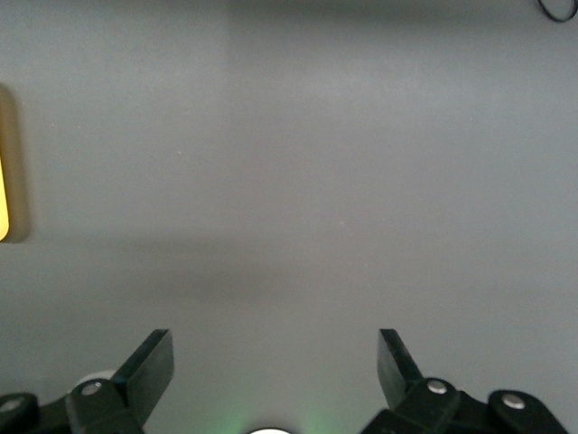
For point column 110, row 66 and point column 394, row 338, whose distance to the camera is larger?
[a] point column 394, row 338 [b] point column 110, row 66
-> [b]
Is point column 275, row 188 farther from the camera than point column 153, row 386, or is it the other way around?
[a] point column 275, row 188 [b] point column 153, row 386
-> [a]
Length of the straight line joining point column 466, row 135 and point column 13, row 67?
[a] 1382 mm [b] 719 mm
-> [b]
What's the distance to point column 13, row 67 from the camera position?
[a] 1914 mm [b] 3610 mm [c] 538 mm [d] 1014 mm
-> [c]
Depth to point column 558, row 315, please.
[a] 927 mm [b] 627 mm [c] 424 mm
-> [b]
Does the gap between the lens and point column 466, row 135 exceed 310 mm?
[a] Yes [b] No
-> [a]
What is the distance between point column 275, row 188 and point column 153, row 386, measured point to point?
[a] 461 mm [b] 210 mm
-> [a]
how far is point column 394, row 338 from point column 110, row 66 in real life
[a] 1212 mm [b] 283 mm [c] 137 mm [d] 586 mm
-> [d]
